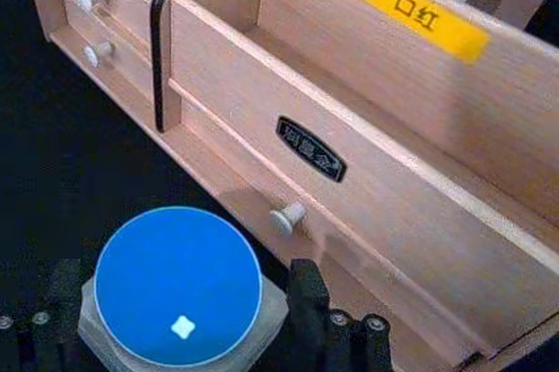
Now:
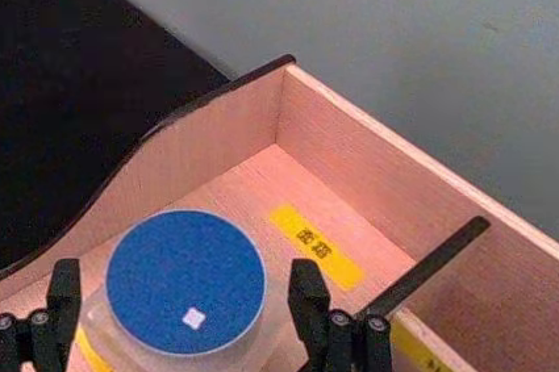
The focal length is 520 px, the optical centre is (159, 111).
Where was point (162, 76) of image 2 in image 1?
out of view
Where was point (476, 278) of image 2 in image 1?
out of view
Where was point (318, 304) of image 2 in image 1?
on the gripper
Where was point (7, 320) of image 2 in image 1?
on the gripper
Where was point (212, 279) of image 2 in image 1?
moved
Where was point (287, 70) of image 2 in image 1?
out of view
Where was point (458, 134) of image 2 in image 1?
out of view
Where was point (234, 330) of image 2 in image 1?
moved
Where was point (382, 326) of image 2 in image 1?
on the gripper
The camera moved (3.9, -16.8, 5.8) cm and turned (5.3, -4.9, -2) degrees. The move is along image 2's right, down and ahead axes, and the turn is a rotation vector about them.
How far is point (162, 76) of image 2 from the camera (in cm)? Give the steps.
Match in image 1: out of view, so can't triangulate
Estimated depth ≈ 47.5 cm
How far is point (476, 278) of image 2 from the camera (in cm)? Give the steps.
Match in image 1: out of view, so can't triangulate
Estimated depth ≈ 20.5 cm
